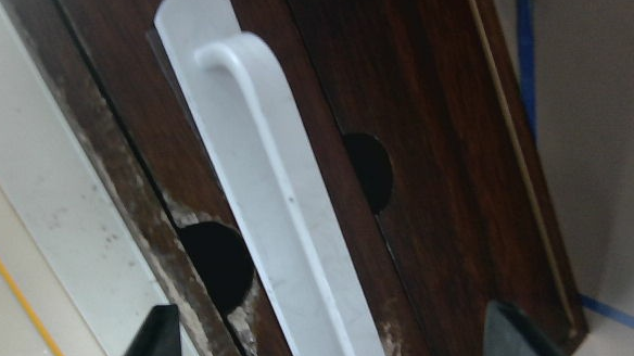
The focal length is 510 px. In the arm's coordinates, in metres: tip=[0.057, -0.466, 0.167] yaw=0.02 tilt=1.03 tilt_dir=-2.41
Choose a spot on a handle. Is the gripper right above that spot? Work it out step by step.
Handle: pixel (207, 62)
Going straight down, the gripper lands at: (619, 91)
Offset right in the picture ≈ -0.072 m
Offset up in the picture ≈ 0.049 m
Picture right, in the arm's axes = (cos(yaw), sin(yaw)) = (cos(0.02), sin(0.02)) = (1.000, 0.020)
Picture up, in the arm's axes = (-sin(yaw), cos(yaw)) = (-0.020, 1.000)
Move = offset right · picture right + offset up · picture up = -0.072 · (1.000, 0.020) + 0.049 · (-0.020, 1.000) = (-0.073, 0.048) m
Goal = tip + move = (0.057, -0.466) + (-0.073, 0.048) = (-0.016, -0.418) m
Length of the move = √((-0.073)² + 0.048²) = 0.087 m
Lined up (within 0.02 m)? 0.087 ≥ 0.02, so no
